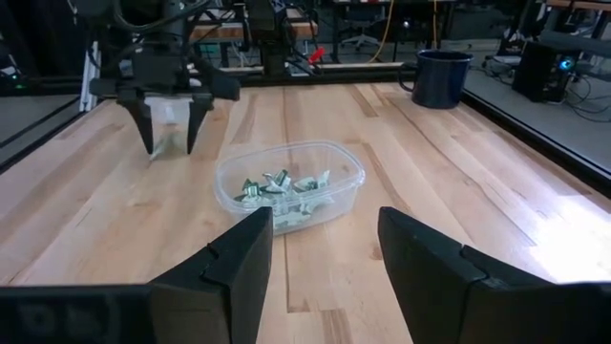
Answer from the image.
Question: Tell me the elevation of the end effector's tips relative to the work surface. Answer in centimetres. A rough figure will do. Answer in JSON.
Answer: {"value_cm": 14}

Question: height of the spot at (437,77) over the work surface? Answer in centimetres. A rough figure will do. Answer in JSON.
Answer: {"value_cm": 6}

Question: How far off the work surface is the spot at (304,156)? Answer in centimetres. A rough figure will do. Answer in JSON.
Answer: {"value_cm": 2}

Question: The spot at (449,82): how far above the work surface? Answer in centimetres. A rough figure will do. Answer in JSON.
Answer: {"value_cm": 5}

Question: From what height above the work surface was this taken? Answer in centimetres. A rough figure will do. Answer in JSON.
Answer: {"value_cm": 21}

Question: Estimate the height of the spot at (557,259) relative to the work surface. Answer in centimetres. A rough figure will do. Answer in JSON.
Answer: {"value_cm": 0}

